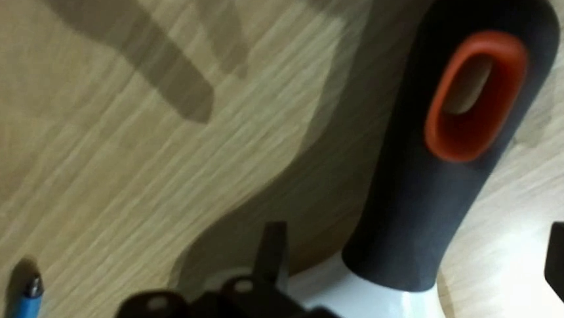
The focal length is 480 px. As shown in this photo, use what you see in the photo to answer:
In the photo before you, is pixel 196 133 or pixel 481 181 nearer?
pixel 481 181

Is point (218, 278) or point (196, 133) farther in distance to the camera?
point (218, 278)

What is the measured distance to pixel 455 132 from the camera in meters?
0.14

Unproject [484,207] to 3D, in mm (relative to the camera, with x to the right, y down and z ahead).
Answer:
(79, 19, 181)

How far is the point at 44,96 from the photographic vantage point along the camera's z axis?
7.83 inches

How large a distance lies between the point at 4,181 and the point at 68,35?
9.2 cm

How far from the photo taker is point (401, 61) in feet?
0.51

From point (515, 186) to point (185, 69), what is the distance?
128mm

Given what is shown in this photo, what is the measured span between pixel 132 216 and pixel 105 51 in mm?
82

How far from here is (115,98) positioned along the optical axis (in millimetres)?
191

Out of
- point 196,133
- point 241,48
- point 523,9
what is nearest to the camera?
point 523,9

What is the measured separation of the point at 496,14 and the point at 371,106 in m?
0.06

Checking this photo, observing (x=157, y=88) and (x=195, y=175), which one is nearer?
(x=157, y=88)

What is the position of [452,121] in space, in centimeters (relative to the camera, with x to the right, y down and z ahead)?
(5.0, -1.1, 13.9)

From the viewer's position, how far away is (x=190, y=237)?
0.752ft

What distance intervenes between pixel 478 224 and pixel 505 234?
0.01 m

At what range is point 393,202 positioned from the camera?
15.3 cm

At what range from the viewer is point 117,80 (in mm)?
186

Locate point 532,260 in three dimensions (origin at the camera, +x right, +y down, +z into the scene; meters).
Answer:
(0.104, 0.042, 0.189)

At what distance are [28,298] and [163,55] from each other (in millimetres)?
175

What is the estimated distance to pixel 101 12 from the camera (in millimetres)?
172

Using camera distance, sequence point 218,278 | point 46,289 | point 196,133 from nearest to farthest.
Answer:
point 196,133 < point 218,278 < point 46,289

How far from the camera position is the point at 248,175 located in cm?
19.8
